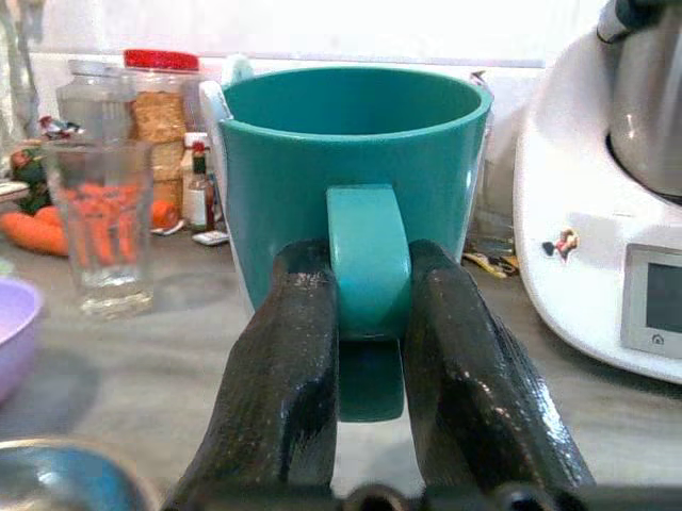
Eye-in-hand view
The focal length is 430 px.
The camera sees the mug seen at (352,192) at a depth of 9.0 cm.
Relative to the camera, pixel (469,143) sits at a depth of 10.1 cm.
Looking through the camera, pixel (26,61) is about 78.2 cm away.
